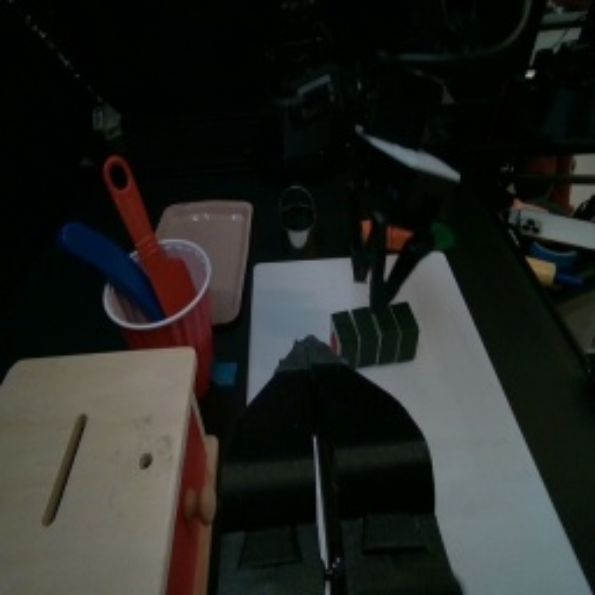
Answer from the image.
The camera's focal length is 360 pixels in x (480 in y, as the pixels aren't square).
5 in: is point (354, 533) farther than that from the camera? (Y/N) N
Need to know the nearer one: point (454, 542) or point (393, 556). Point (393, 556)
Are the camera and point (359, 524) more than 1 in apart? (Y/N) Y
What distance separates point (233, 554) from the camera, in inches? About 2.9 in
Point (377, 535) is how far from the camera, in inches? About 2.8 in
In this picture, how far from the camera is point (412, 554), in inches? About 2.7 in
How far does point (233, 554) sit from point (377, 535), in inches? About 1.2 in
